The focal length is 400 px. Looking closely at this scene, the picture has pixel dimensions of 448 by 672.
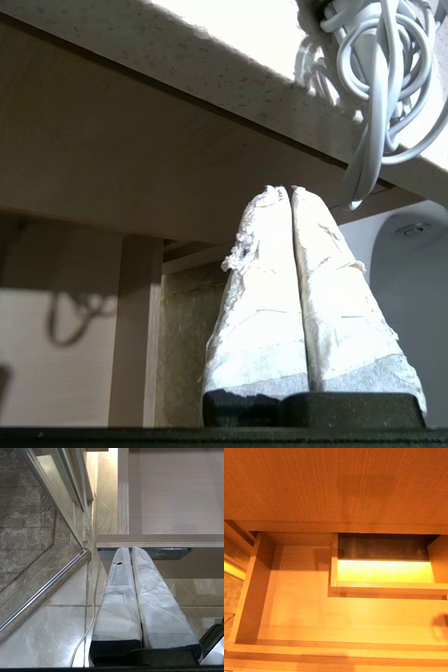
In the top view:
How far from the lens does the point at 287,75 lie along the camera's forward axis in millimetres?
173

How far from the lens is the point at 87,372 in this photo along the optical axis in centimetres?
69.9

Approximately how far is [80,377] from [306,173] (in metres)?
0.574

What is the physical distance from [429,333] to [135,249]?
2.094ft

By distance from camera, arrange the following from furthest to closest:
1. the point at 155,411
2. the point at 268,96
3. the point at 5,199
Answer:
1. the point at 155,411
2. the point at 5,199
3. the point at 268,96

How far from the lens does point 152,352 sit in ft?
2.207

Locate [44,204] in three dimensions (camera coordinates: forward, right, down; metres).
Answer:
(0.405, -0.173, -0.019)

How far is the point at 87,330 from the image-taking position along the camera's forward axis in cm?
71.8

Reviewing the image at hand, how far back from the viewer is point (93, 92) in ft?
0.696

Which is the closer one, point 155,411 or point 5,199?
point 5,199

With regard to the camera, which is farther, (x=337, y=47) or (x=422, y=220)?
(x=422, y=220)

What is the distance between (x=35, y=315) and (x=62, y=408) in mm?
153

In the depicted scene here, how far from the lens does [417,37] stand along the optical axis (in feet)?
0.539

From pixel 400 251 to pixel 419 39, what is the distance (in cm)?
74.8

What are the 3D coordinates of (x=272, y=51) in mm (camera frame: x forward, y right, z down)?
(172, 21, -74)

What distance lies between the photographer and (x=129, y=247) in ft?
2.557

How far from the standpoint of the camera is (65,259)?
0.723 m

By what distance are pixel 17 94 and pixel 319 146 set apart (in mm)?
167

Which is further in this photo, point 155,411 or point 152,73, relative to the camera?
point 155,411

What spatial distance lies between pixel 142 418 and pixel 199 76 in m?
0.609

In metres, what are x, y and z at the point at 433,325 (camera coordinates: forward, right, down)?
(0.835, 0.456, 0.219)

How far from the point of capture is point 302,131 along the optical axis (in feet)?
0.709

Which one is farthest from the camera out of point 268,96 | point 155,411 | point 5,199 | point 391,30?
point 155,411
